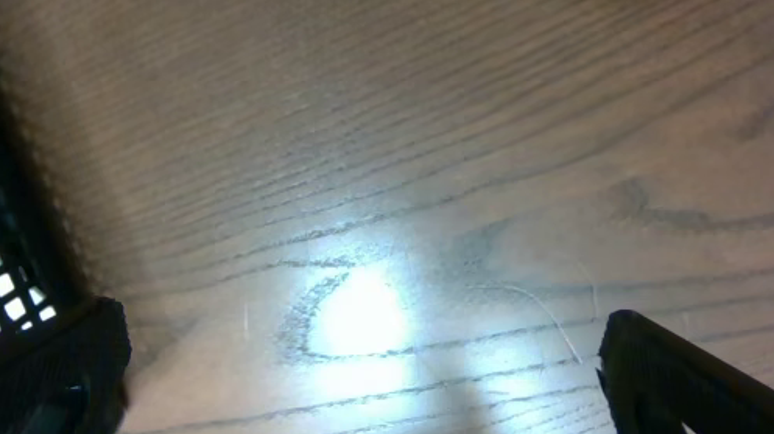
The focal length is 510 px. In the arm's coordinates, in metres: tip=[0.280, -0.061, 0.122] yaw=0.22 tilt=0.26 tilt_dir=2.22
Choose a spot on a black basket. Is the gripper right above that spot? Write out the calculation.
Black basket: pixel (16, 357)
Where the gripper would land: (394, 178)
Gap right in the image ≈ -0.046 m
Gap up in the image ≈ 0.009 m (as if seen from straight overhead; perspective puts the point's pixel below the landing spot)
Image right, in the arm's axes = (cos(yaw), sin(yaw)) = (cos(0.22), sin(0.22)) = (0.976, 0.218)
Image up, in the arm's axes = (-sin(yaw), cos(yaw)) = (-0.218, 0.976)
Move = gap right * image right + gap up * image up = -0.046 * (0.976, 0.218) + 0.009 * (-0.218, 0.976) = (-0.047, -0.001) m
Goal = tip + move = (0.280, -0.061) + (-0.047, -0.001) = (0.233, -0.062) m
Distance to move = sqrt((-0.047)^2 + (-0.001)^2) = 0.047 m
Lined up (within 0.02 m)? 0.047 >= 0.02, so no
